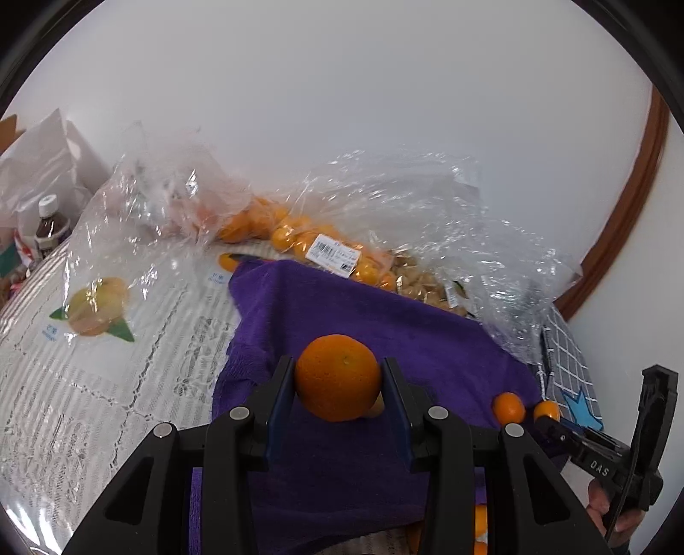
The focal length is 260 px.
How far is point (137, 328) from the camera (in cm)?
15.5
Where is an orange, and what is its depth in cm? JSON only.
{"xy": [338, 380], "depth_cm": 10.1}
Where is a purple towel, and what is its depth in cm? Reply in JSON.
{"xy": [338, 482], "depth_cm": 13.3}
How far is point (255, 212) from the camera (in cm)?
31.3
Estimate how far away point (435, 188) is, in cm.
34.9
